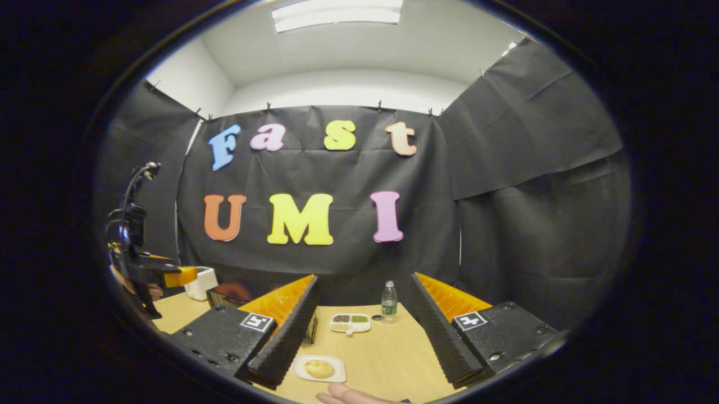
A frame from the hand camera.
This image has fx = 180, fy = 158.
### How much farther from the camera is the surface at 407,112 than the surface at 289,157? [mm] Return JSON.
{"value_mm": 159}

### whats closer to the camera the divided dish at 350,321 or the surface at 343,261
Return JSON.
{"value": "divided dish at 350,321"}

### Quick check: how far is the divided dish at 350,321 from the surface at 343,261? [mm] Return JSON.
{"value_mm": 360}

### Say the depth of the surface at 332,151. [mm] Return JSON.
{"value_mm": 1014}

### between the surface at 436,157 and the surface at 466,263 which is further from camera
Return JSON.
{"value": "surface at 436,157"}

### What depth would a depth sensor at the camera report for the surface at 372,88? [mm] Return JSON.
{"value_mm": 1265}

